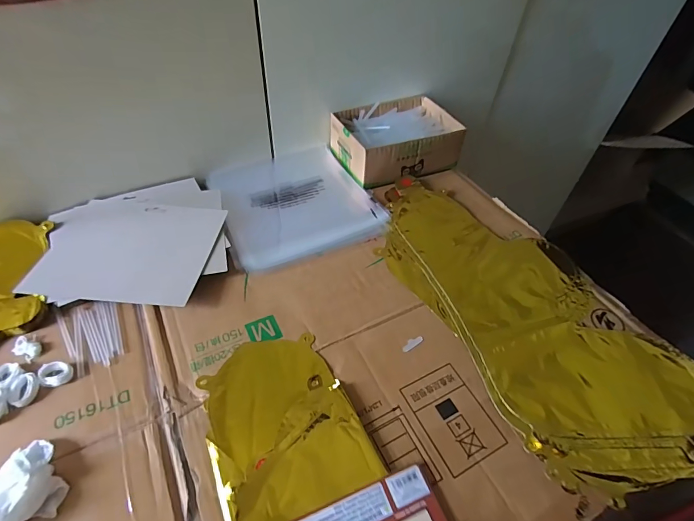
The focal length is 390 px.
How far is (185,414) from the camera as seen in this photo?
1.206 feet

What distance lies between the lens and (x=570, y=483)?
34.8cm

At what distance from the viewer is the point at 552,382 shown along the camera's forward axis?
1.364ft

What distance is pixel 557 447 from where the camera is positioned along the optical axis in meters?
0.364

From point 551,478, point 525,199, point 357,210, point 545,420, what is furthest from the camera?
point 525,199

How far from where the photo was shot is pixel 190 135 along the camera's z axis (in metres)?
0.672

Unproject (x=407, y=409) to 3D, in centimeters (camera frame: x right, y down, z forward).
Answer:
(6.0, 14.7, 38.2)

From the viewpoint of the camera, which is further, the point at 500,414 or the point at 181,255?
the point at 181,255

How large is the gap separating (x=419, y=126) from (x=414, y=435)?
486 millimetres

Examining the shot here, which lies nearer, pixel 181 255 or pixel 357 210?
pixel 181 255

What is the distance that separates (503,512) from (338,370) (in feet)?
0.621

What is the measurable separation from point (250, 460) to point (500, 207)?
1.616 feet

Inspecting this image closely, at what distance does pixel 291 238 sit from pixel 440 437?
0.303 m

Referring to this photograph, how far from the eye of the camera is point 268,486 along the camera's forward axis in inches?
12.92

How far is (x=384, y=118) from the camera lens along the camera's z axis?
0.661 metres

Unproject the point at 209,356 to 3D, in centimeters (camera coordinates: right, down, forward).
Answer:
(-14.4, 10.1, 40.6)

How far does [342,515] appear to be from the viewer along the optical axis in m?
0.315

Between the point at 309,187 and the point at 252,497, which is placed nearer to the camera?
the point at 252,497

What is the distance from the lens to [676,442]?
378 mm

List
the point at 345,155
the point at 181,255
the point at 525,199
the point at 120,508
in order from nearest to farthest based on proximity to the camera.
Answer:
1. the point at 120,508
2. the point at 181,255
3. the point at 345,155
4. the point at 525,199

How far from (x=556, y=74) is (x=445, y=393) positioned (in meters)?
1.182

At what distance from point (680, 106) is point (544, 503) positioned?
5.013 ft

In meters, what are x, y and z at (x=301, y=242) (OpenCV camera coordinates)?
(-0.062, -0.024, 0.523)
